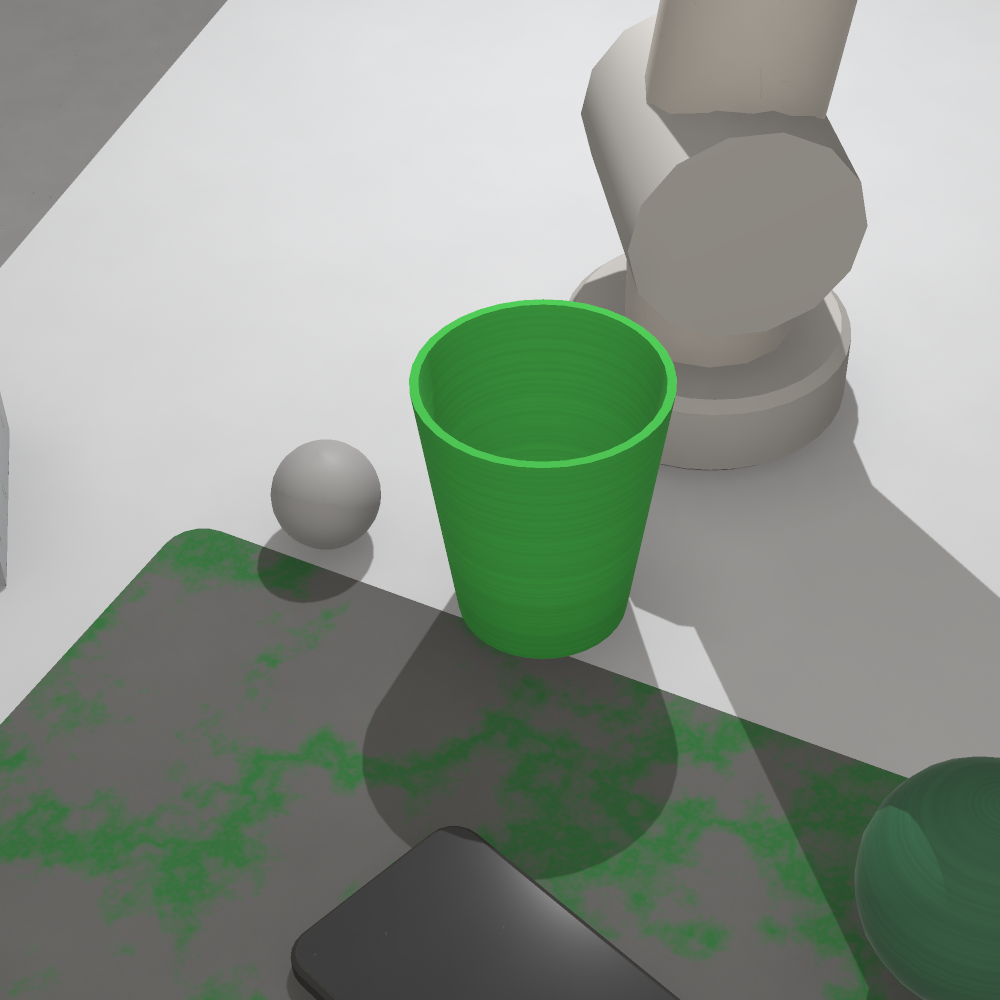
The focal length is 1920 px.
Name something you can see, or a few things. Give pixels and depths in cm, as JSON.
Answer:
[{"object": "ball", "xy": [325, 494], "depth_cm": 67.7}]

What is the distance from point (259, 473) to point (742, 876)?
25.4 cm

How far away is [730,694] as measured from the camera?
0.650 m

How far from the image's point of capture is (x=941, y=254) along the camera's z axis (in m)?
0.836

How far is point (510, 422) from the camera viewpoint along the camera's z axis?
0.672 m

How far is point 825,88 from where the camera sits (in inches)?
25.95

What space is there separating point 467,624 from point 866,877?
0.615 feet

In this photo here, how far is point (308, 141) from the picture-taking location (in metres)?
0.911

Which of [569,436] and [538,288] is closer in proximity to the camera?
[569,436]

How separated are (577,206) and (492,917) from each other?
392 millimetres

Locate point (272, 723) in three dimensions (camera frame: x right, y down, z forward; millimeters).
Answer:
(-76, 75, 642)

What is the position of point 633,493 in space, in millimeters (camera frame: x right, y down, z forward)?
(43, -2, 614)

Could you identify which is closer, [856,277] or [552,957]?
[552,957]

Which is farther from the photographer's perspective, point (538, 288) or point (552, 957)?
point (538, 288)

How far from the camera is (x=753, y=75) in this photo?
2.108ft

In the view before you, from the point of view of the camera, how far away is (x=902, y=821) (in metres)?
0.531

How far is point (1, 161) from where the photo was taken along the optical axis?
2300 millimetres

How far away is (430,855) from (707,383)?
0.221 metres
